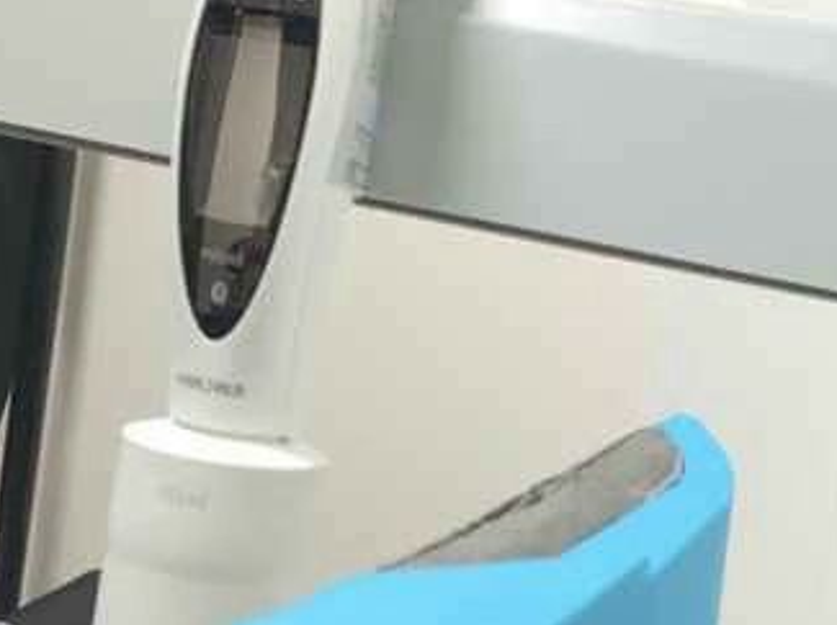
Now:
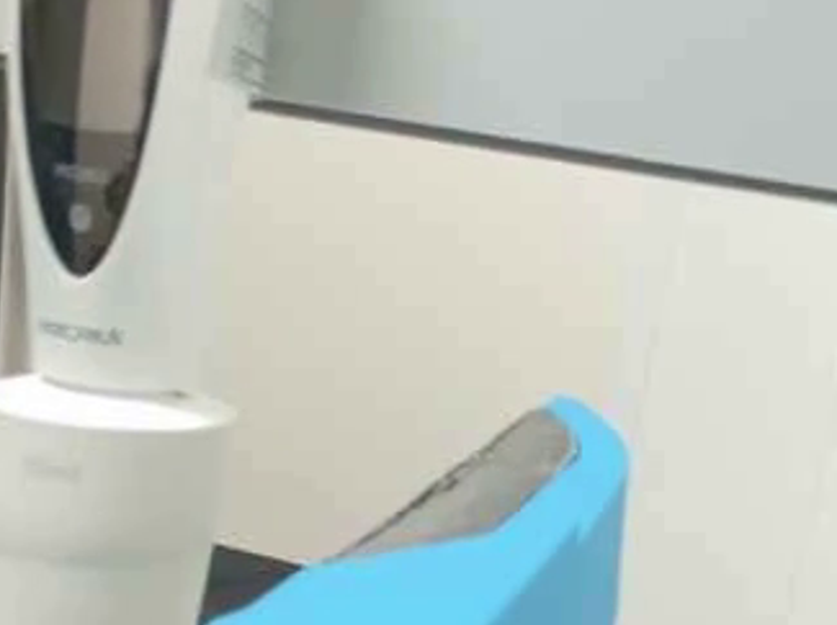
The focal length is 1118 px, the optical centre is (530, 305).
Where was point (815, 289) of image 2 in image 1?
[830, 371]
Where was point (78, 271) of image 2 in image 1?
[214, 335]
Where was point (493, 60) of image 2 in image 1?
[555, 172]
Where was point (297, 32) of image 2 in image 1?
[394, 143]
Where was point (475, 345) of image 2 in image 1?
[506, 409]
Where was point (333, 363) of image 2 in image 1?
[368, 421]
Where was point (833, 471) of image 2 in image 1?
out of view
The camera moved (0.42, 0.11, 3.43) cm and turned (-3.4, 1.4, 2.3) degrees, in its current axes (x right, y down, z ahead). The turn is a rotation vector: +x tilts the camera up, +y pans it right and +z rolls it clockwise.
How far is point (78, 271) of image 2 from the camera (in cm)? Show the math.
Same point in image 1: (214, 335)
Lens distortion: small
Corrected for the turn = (214, 335) rotated by (3.4, -1.4, -2.3) degrees = (184, 282)
Disparity in x = 184 − 78 = 106 px
Pixels from centre = 184 − 530 = -346 px
Depth = (focal length × move right − pixels from centre × move ahead) / disparity = (1118 × 0.42 − (-346) × 3.43) / 106 = (469.56 − (-1186.78)) / 106 = 1656.34 / 106 = 15.6 cm
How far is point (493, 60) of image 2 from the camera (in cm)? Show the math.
Same point in image 1: (555, 172)
Lens distortion: small
Corrected for the turn = (555, 172) rotated by (3.4, -1.4, -2.3) degrees = (521, 104)
Disparity in y = 104 − 60 = 44 px
Pixels from centre = 104 − 305 = -201 px
Depth = (focal length × move down − pixels from centre × move ahead) / disparity = (1118 × 0.11 − (-201) × 3.43) / 44 = (122.98 − (-689.43)) / 44 = 812.41 / 44 = 18.5 cm
